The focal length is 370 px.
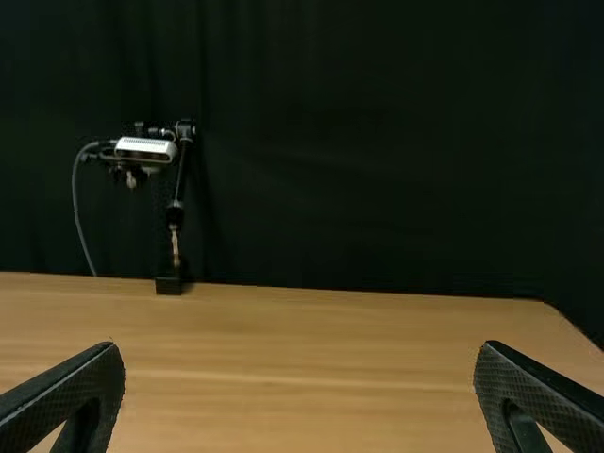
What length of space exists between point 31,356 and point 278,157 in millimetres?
502

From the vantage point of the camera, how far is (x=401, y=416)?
43.1cm

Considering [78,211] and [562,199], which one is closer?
[562,199]

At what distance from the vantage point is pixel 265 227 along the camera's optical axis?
2.499 feet

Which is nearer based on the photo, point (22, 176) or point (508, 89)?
point (508, 89)

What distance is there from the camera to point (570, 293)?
763 mm

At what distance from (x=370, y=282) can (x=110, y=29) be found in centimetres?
69.4

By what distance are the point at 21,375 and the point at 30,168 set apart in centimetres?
44.8

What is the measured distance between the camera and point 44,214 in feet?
2.50

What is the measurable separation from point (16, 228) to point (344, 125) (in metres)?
0.71

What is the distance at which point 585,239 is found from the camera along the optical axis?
2.364 feet

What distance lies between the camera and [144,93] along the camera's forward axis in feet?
2.23

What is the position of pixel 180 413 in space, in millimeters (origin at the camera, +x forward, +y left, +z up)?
(421, 134, -216)

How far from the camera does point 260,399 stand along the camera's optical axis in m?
0.45

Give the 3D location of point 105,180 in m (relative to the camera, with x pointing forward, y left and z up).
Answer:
(0.725, 0.380, 0.095)

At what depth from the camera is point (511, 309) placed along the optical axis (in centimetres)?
65.9
